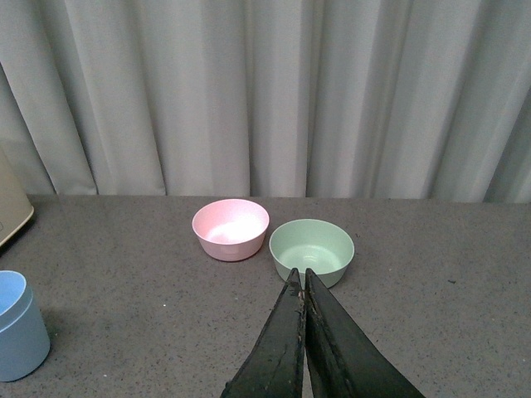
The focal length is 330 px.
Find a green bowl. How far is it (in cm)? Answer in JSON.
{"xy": [304, 244], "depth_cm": 52.8}
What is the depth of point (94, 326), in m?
0.410
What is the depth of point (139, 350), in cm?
38.0
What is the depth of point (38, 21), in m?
0.504
